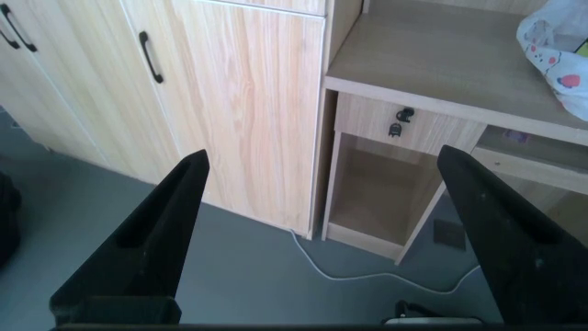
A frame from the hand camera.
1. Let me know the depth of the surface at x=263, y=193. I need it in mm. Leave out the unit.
1013
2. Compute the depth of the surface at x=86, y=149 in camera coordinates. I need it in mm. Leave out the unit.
1314
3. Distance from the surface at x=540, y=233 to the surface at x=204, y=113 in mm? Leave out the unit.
829
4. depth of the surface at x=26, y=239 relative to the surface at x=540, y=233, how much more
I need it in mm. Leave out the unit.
1141
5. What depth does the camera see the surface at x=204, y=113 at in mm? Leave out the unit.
827
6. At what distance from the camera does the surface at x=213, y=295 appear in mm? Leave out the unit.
1060
